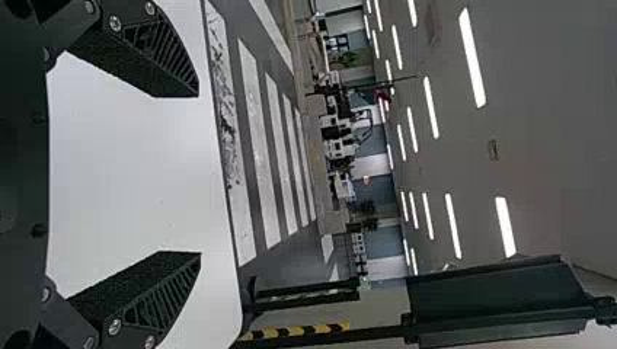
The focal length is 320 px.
- At what distance from the camera does pixel (446, 22) appear? Report lengths in m. Just the number.
= 4.86
- At what distance from the camera does pixel (422, 188) appear? Report lengths in m. Just the number.
= 8.56
- At what distance from the camera does pixel (278, 218) appear? Report lengths in m. Just the number.
= 3.80
- At what distance from the camera does pixel (578, 28) appear? Report lengths in m. Just the number.
= 2.23
- At what distance from the camera does pixel (115, 229) appear? Report lengths in m. Just the number.
= 0.36
- At what distance from the camera does pixel (427, 74) appear? Report lengths in m. Just the number.
= 6.37
- What's the distance from my viewpoint to pixel (296, 271)? Report lengths in m. Just the number.
= 4.19
